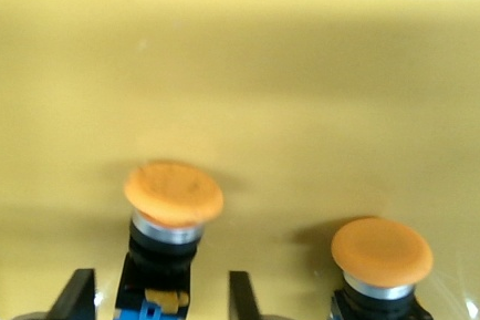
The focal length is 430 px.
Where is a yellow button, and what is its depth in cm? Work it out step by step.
Position in the image: (167, 204)
Edges: (124, 194), (222, 194)
Size in the image = 222 − 124 = 98 px
True size ≈ 4.0 cm
Distance = focal length × true size ÷ size in the image = 430 × 4.0 ÷ 98 = 17.6 cm
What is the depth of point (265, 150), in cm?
18.3
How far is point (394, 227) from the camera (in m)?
0.19
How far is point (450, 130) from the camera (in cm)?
18.1
